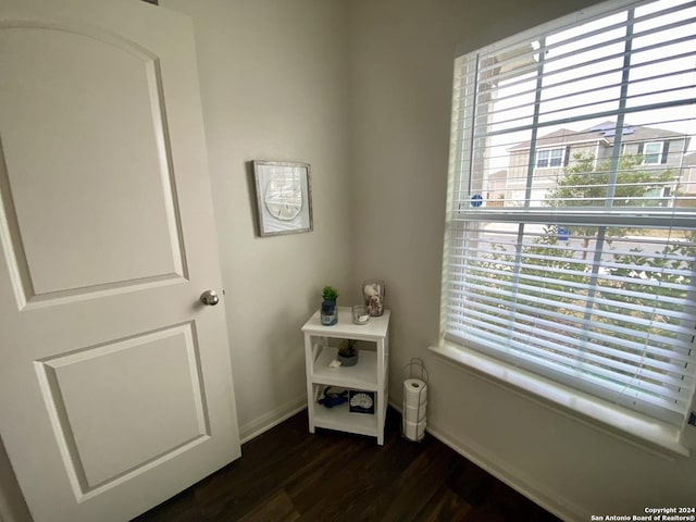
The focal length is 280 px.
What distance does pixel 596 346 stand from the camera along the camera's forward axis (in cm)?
105

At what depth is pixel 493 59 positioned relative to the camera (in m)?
1.16

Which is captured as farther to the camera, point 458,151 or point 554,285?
point 458,151

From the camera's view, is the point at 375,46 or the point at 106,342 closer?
the point at 106,342

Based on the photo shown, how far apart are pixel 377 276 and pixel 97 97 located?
1.48 metres

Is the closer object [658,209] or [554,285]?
[658,209]

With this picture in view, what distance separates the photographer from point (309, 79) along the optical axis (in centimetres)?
154

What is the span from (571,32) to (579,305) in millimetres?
976

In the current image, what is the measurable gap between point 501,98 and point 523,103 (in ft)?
0.30

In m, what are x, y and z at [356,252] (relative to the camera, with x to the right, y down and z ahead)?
(0.06, -0.06, 1.89)

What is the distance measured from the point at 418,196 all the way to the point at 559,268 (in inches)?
27.3

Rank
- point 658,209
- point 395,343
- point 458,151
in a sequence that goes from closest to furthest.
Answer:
point 658,209 → point 458,151 → point 395,343

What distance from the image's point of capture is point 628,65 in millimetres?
876

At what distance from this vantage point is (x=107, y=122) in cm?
94

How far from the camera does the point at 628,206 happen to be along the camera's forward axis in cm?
94

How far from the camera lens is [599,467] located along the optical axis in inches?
41.1

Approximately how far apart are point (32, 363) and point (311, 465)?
1217 millimetres

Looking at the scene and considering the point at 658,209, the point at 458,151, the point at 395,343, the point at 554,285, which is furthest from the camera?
the point at 395,343

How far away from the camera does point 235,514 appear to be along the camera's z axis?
120 cm

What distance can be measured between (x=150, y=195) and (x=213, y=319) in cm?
57

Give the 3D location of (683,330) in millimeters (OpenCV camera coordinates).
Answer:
(1055, 217, 875)

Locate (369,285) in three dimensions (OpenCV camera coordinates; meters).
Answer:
(0.13, 0.15, 1.65)

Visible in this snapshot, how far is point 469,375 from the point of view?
1.37m
